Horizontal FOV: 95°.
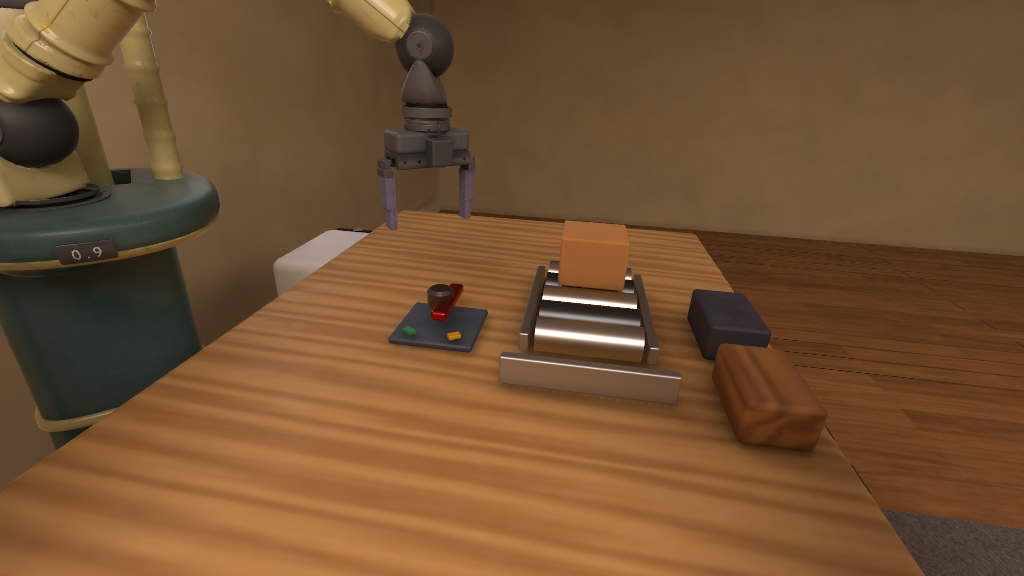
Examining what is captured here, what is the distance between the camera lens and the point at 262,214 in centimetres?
206.7

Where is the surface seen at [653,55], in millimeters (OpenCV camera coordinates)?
(1129, -1854, 3770)

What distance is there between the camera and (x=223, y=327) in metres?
1.899

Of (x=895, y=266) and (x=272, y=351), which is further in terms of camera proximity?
(x=895, y=266)

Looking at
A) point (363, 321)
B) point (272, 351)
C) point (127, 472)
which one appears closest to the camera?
point (127, 472)

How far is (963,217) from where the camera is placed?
12.785 feet

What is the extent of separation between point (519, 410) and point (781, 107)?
4.103 meters

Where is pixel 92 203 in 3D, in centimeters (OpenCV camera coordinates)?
(-61.1, -12.3, 68.9)

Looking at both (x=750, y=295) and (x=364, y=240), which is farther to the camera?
(x=750, y=295)

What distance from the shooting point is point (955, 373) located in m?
2.241

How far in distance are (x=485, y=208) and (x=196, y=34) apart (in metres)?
2.978

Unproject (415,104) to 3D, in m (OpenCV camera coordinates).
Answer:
(-0.126, -0.240, 0.618)

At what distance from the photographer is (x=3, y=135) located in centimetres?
60.8

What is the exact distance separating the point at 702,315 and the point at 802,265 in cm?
324.7

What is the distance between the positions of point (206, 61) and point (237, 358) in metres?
1.450

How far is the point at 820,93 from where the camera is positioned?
12.142 feet

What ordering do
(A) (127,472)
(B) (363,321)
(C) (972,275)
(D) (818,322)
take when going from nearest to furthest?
(A) (127,472)
(B) (363,321)
(D) (818,322)
(C) (972,275)

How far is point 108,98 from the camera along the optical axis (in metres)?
1.355

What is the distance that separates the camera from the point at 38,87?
0.604 m

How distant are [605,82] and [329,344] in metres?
3.727

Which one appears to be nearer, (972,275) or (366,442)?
(366,442)

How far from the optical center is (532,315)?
34.48 inches

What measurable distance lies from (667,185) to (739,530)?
13.069 ft
